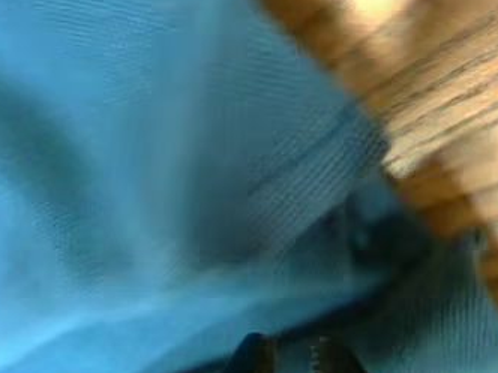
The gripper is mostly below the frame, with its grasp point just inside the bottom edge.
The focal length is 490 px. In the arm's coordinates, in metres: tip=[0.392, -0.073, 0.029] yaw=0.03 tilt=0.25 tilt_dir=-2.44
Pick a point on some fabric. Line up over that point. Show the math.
Fabric: at (107, 204)
Going straight down, the gripper lands at: (312, 270)
Gap right in the picture ≈ -0.054 m
Gap up in the picture ≈ 0.009 m
Picture right, in the arm's axes = (cos(yaw), sin(yaw)) = (cos(0.03), sin(0.03)) = (1.000, 0.030)
Picture up, in the arm's axes = (-sin(yaw), cos(yaw)) = (-0.030, 1.000)
Move = gap right × picture right + gap up × picture up = -0.054 × (1.000, 0.030) + 0.009 × (-0.030, 1.000) = (-0.054, 0.007) m
New position = tip + move = (0.392, -0.073) + (-0.054, 0.007) = (0.338, -0.066) m
Length of the move = √((-0.054)² + 0.007²) = 0.054 m
Lined up already (within 0.02 m)? 0.054 ≥ 0.02, so no
